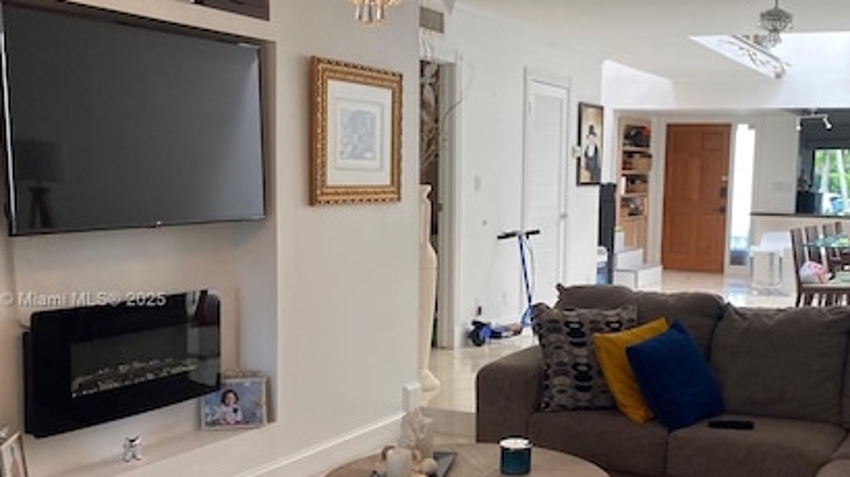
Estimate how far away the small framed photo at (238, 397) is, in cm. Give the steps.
Opposite edges: (200, 401), (269, 401)
True span ≈ 28.9 cm
Span in the image = 269 - 200 = 69 px
Focal length ≈ 970 px
Depth = focal length * true span / span in the image = 970 * 28.9 / 69 = 406.3 cm
